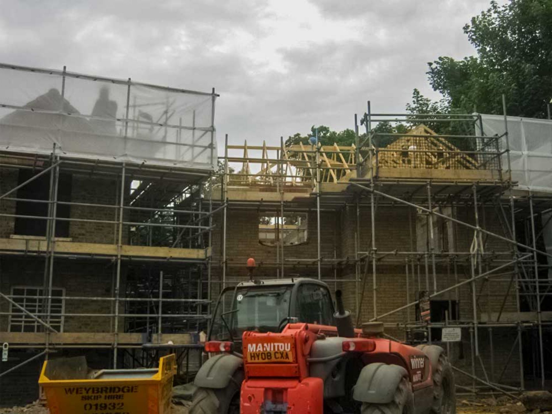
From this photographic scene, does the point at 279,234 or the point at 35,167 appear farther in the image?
the point at 279,234

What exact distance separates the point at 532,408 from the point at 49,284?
11131 mm

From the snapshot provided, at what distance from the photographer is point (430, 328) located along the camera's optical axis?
51.3ft

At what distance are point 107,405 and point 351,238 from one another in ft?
32.2

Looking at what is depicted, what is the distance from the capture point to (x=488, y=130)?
1770cm

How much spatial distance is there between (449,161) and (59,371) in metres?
11.5

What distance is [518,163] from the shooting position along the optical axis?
17766 millimetres

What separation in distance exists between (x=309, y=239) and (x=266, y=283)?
10.1m

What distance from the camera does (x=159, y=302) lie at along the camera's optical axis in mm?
16203

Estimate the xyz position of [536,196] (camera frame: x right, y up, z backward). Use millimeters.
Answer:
(7276, 301, -18047)

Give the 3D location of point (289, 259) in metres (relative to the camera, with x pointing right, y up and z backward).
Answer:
(0.37, -1.47, -18.06)

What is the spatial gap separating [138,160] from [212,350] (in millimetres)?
8519

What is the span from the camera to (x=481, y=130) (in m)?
17.4

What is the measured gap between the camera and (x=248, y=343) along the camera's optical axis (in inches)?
318

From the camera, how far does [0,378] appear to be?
49.9 feet

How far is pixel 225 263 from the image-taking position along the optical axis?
17.8m

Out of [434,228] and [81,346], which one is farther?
[434,228]

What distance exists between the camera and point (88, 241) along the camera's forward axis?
650 inches

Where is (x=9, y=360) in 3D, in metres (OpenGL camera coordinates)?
(-6.39, -3.68, -15.49)

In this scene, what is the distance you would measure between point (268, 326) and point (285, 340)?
90 cm

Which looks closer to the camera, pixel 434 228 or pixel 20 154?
pixel 20 154
